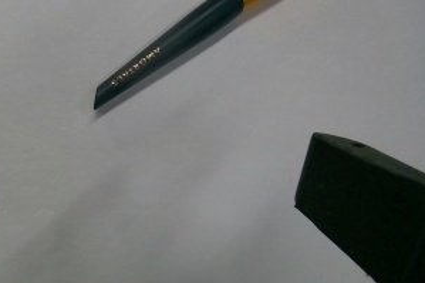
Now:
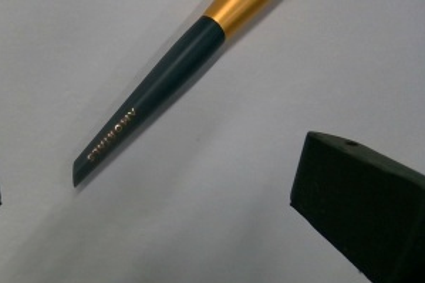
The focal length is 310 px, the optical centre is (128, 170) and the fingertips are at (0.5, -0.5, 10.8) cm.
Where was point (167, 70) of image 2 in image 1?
[192, 22]
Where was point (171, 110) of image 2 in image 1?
[190, 62]
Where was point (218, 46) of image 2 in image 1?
[236, 14]
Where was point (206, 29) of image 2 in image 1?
out of view
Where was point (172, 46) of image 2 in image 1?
[198, 6]
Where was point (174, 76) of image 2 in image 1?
[197, 27]
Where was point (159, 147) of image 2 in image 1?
[176, 91]
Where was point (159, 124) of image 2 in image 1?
[178, 72]
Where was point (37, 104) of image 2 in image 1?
[71, 40]
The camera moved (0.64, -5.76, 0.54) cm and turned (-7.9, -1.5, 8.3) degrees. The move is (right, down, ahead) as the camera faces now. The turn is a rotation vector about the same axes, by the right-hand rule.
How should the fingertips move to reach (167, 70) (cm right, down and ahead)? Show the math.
Match in image 1: (192, 22)
Lens distortion: small
Without the rotation = (192, 22) rotated by (7.9, 1.5, -8.3) degrees = (179, -45)
Disparity in y = -45 - 70 = -115 px
Pixels from centre = -45 - 170 = -215 px
Depth = (focal length · move down - pixels from centre · move ahead) / disparity = (310 · (-5.76) - (-215) · 0.54) / (-115) = (-1785.6 - (-116.1)) / (-115) = -1669.5 / (-115) = 14.5 cm
Right of the camera = (x - centre x) · depth / focal length = (167 - 128) · 14.5 / 310 = 1.8 cm
Down from the camera = (y - centre y) · depth / focal length = (70 - 170) · 14.5 / 310 = -4.7 cm
Offset = (right, down, depth) - fingertips = (1.8, -4.7, 14.5) - (0.5, -0.5, 10.8) = (1.3, -4.2, 3.7) cm
Between the fingers? no
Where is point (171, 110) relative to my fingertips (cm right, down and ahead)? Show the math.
Match in image 1: (190, 62)
Lens distortion: small
Without the rotation = (190, 62) rotated by (7.9, 1.5, -8.3) degrees = (182, 2)
Disparity in y = 2 - 110 = -108 px
Pixels from centre = 2 - 170 = -168 px
Depth = (focal length · move down - pixels from centre · move ahead) / disparity = (310 · (-5.76) - (-168) · 0.54) / (-108) = (-1785.6 - (-90.72)) / (-108) = -1694.88 / (-108) = 15.7 cm
Right of the camera = (x - centre x) · depth / focal length = (171 - 128) · 15.7 / 310 = 2.2 cm
Down from the camera = (y - centre y) · depth / focal length = (110 - 170) · 15.7 / 310 = -3.0 cm
Offset = (right, down, depth) - fingertips = (2.2, -3.0, 15.7) - (0.5, -0.5, 10.8) = (1.7, -2.5, 4.9) cm
Between the fingers? no
